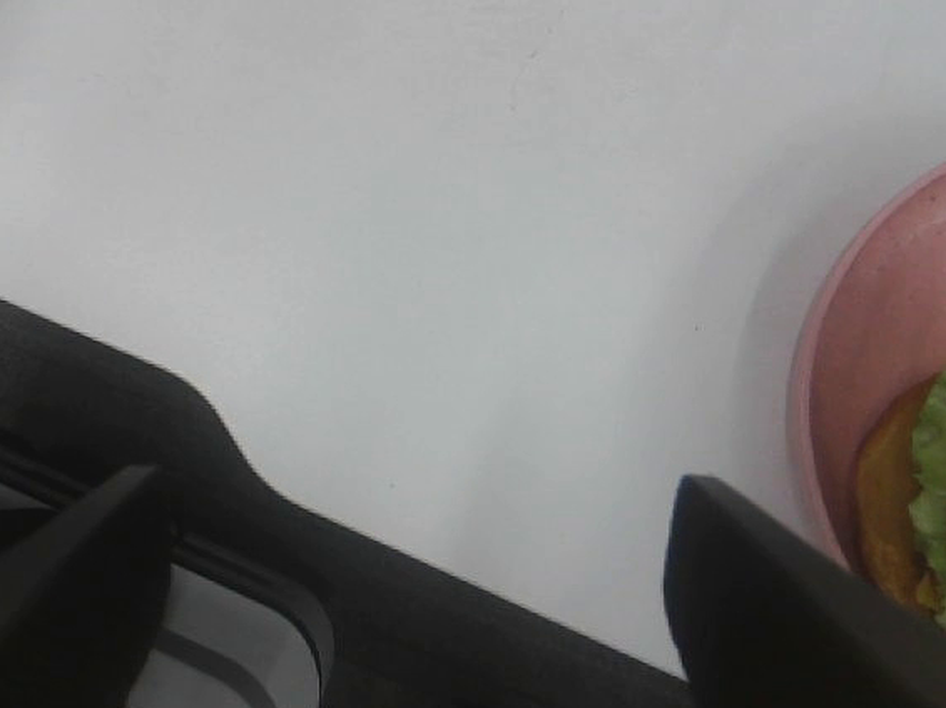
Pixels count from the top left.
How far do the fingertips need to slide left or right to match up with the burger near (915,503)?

right by 16 cm

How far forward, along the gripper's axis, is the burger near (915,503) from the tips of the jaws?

14 cm

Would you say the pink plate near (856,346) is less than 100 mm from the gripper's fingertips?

no

